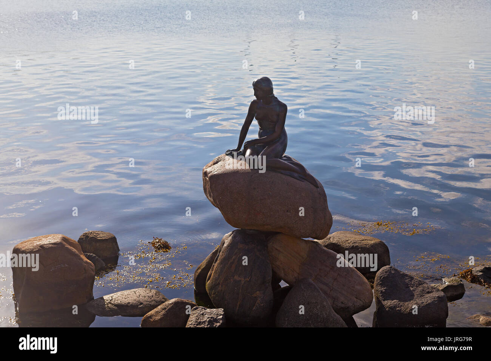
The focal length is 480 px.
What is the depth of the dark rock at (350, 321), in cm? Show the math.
Endpoints: (350, 316), (356, 327)
True span ≈ 24.8 cm
Apparent span = √((356 - 350)² + (327 - 316)²) = 13 px
Depth = focal length · true span / apparent span = 480 · 24.8 / 13 = 915.7 cm
